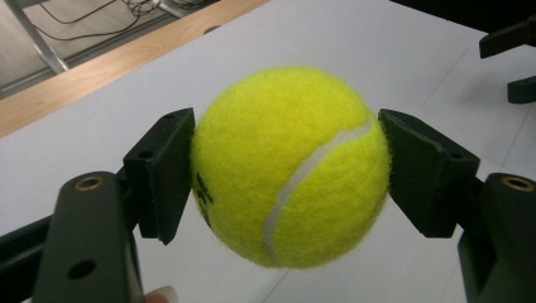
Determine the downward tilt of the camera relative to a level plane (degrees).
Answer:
52
